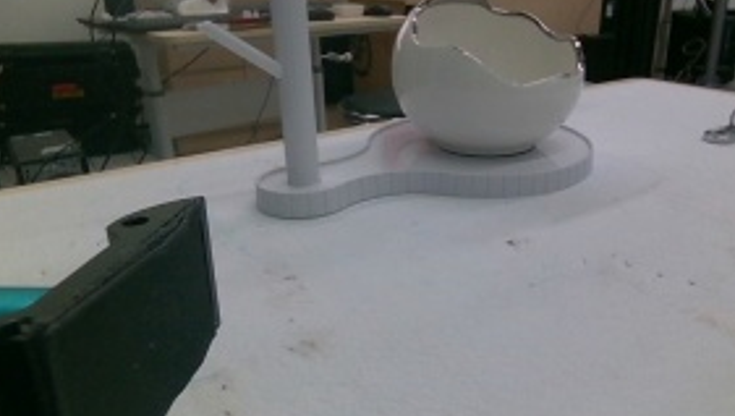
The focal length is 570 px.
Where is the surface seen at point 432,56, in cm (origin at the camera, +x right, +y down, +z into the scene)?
(4.2, -9.6, 35.5)

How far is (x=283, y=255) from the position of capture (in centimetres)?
29.9

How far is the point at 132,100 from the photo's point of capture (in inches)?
97.57

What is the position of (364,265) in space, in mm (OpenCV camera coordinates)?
(0, 28, 285)

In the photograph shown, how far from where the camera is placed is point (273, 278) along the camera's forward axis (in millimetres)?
277

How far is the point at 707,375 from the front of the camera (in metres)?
0.20

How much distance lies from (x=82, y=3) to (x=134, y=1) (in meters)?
1.01

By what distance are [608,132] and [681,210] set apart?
178mm

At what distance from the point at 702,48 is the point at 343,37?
95.75 inches

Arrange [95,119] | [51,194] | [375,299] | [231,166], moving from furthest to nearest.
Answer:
[95,119] → [231,166] → [51,194] → [375,299]

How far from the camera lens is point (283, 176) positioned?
370 millimetres

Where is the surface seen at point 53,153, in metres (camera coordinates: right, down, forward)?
(-0.832, -0.148, 1.606)

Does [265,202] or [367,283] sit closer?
[367,283]

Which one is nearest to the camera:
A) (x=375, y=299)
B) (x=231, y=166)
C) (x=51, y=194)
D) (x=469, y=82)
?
(x=375, y=299)

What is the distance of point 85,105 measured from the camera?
8.058ft

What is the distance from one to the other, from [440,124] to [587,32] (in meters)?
3.38

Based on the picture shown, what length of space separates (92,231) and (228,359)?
159 mm

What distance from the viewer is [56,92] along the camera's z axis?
242.4 centimetres

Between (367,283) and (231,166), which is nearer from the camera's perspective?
(367,283)

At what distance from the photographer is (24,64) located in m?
2.36

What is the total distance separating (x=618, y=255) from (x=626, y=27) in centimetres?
138.2

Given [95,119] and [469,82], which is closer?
[469,82]

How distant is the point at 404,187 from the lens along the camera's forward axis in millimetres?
371
